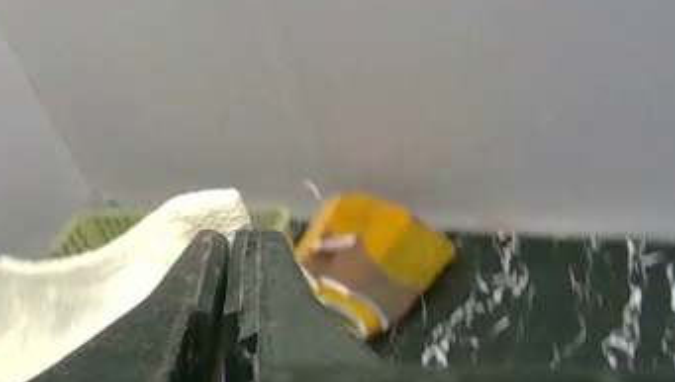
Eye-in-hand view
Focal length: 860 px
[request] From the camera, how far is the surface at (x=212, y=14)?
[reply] 36.0 inches, roughly.
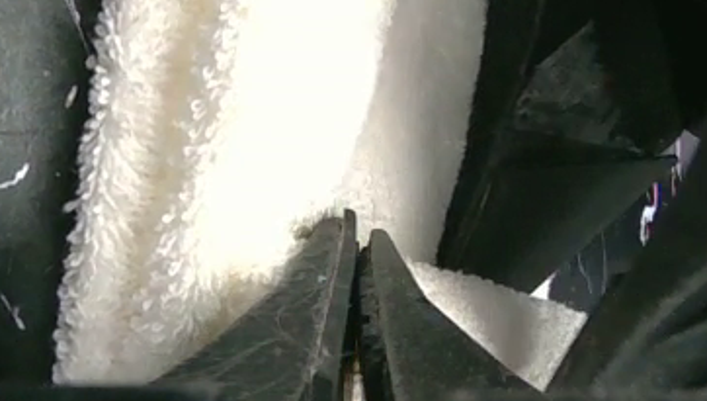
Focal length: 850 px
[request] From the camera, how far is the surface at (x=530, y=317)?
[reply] 7.2 inches, roughly.
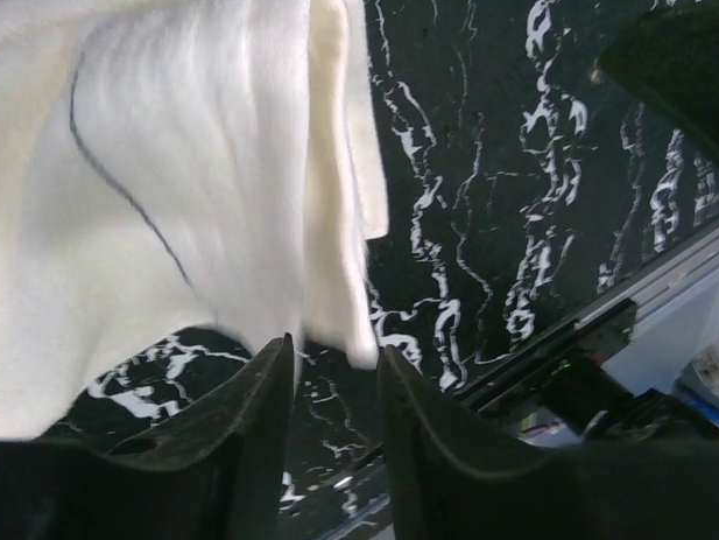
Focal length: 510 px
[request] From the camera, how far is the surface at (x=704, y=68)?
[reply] 4.8 inches, roughly.
